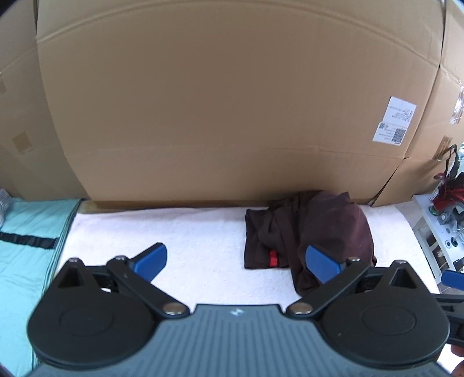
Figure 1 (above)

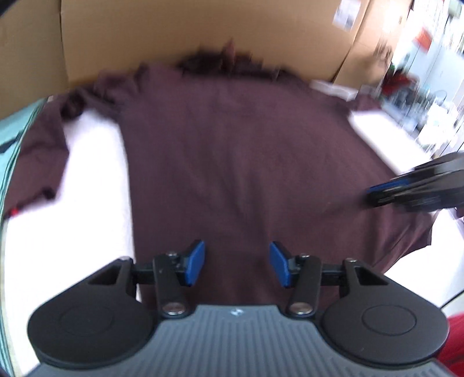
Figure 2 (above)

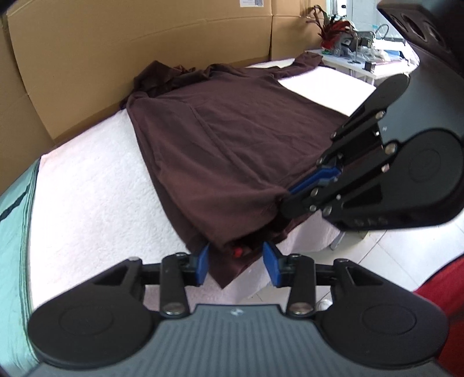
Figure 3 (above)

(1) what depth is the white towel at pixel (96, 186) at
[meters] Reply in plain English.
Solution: The camera depth at the white towel at pixel (96, 186) is 0.271 m.
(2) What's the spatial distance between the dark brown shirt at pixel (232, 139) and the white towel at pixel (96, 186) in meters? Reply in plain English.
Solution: The 3D distance between the dark brown shirt at pixel (232, 139) and the white towel at pixel (96, 186) comes to 0.211 m.
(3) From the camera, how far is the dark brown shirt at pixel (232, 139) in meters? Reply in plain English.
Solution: Measured from the camera, the dark brown shirt at pixel (232, 139) is 0.295 m away.
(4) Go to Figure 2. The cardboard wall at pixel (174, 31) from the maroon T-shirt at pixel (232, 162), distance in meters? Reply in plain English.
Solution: The estimated distance from the maroon T-shirt at pixel (232, 162) to the cardboard wall at pixel (174, 31) is 0.269 m.
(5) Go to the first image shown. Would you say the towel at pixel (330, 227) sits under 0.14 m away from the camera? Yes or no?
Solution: no
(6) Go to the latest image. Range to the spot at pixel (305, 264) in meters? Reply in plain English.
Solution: The spot at pixel (305, 264) has a depth from the camera of 0.093 m.
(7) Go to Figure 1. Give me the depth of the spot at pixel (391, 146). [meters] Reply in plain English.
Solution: The spot at pixel (391, 146) lies at roughly 0.327 m from the camera.
